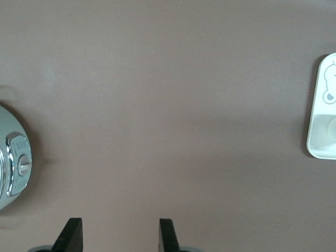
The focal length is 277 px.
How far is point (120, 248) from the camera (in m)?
0.634
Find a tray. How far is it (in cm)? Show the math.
Pixel: (334, 107)
Opposite edges: (334, 53), (334, 159)
Span in pixels = 159 - 53 = 106 px
True span ≈ 22.2 cm
Distance = focal length * true span / span in pixels = 277 * 22.2 / 106 = 58.0 cm
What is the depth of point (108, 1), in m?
0.565
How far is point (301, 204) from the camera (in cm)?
61.3
